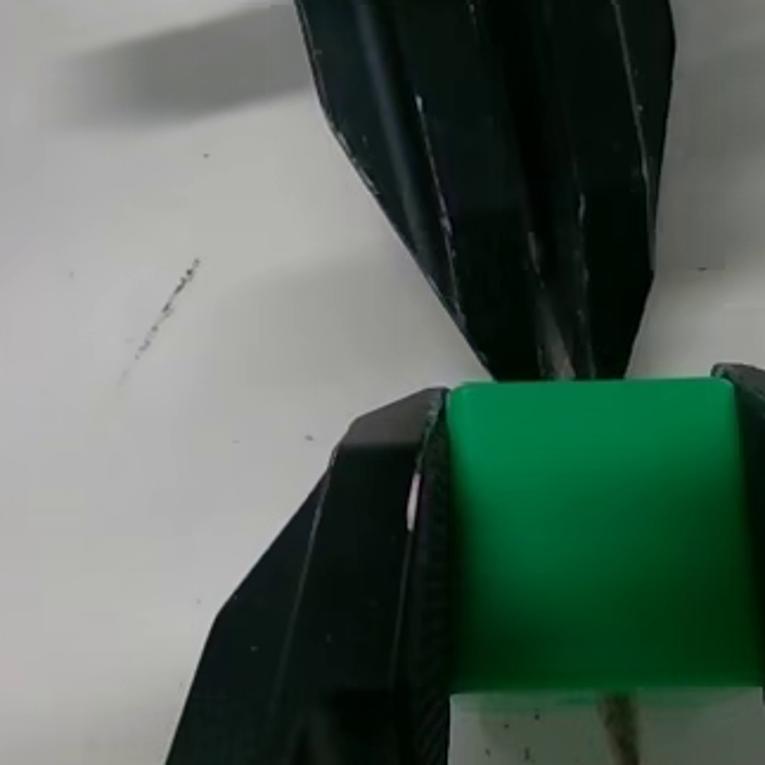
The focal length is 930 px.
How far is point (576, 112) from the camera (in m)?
0.09
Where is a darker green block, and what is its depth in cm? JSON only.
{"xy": [600, 529], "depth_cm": 8.3}
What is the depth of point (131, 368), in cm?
12.5
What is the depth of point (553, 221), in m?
0.09
